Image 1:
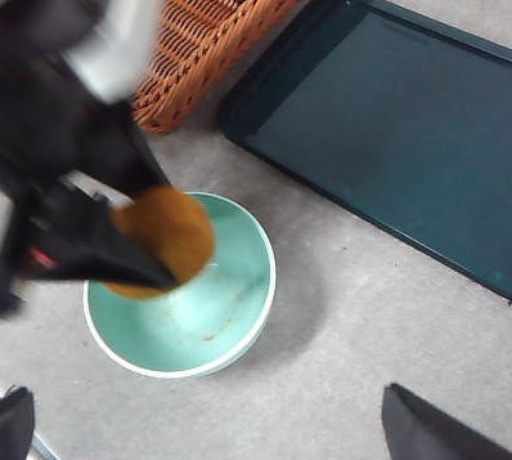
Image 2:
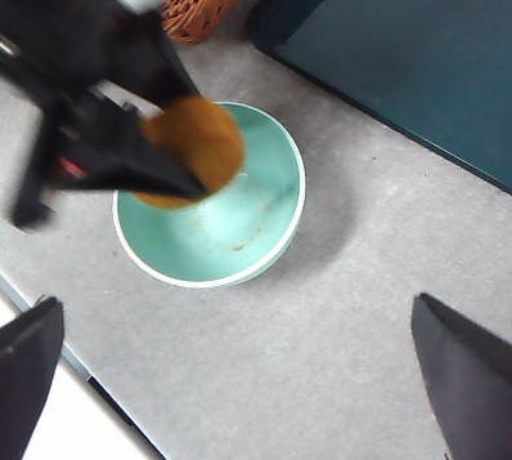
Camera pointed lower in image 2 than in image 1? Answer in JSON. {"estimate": "yes"}
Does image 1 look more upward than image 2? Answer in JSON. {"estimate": "yes"}
